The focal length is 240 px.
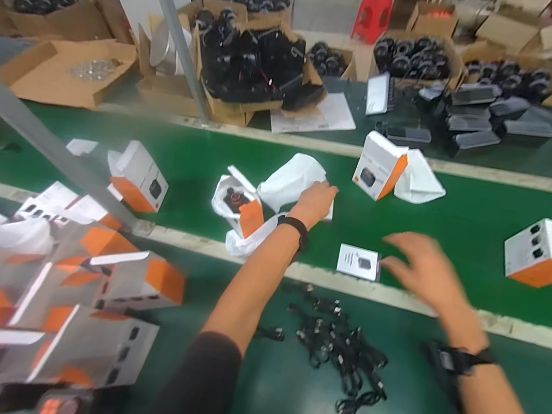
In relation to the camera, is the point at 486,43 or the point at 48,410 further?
the point at 486,43

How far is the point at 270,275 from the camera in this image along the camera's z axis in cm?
37.1

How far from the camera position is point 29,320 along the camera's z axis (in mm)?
347

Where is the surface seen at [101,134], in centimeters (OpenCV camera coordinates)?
(-63.6, -26.4, 85.8)

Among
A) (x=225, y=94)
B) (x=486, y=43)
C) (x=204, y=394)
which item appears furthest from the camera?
(x=486, y=43)

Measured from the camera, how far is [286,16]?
1.953m

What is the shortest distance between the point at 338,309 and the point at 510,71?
6.295 feet

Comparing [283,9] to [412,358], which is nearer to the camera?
[412,358]

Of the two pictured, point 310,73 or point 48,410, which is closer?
point 48,410

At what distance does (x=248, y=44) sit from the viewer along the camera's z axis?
2.562 ft

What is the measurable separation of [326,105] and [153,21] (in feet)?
2.168

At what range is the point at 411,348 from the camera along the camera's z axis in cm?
45.6

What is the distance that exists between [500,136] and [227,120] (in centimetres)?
85.3

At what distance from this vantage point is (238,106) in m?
0.711

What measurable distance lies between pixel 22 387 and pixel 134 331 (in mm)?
183

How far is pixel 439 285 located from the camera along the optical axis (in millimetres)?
399

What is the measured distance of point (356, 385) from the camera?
428 mm

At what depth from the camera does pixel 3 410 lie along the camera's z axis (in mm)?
365

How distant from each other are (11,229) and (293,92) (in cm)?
75.3

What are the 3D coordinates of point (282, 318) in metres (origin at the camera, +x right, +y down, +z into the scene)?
(0.012, 0.229, 0.486)

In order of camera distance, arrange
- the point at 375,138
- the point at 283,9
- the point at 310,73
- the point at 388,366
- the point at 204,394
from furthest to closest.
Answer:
the point at 283,9
the point at 310,73
the point at 375,138
the point at 388,366
the point at 204,394

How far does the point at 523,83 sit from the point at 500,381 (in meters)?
1.838

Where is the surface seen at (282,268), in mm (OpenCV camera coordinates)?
(12, 103, 399)
